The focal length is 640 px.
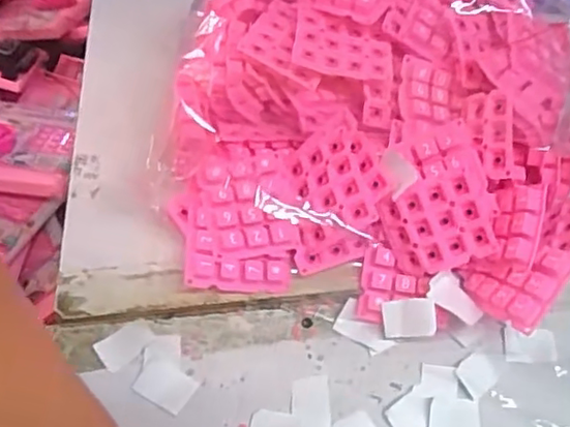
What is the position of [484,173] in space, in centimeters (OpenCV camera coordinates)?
(11.1, -2.2, 34.5)

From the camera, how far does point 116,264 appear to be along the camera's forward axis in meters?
0.383

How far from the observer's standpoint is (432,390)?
13.61 inches

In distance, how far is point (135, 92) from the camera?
1.472 ft

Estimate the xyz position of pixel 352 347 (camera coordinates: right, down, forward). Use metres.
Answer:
(0.039, 0.076, 0.363)

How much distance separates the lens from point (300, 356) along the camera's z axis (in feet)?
1.189

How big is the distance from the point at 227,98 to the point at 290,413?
184 millimetres

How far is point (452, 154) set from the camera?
34.4 centimetres

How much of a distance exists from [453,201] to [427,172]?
2.2cm

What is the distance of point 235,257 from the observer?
36.2 cm

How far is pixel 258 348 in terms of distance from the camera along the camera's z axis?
36.5cm

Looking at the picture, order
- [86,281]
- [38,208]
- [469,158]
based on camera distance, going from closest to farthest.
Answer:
1. [469,158]
2. [86,281]
3. [38,208]

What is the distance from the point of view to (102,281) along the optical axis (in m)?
0.377

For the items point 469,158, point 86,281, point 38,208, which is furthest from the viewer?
point 38,208

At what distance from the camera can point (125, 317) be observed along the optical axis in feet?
1.218

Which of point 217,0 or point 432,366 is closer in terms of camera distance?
point 432,366

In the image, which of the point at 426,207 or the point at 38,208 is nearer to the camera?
the point at 426,207

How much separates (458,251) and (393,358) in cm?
7.0

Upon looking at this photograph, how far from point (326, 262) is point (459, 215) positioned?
0.081 m

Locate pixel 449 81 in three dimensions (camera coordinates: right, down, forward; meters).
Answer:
(0.101, -0.081, 0.381)

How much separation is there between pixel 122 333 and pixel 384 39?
230 mm

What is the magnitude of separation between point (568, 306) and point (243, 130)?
22.6 cm

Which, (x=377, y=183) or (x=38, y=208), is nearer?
(x=377, y=183)
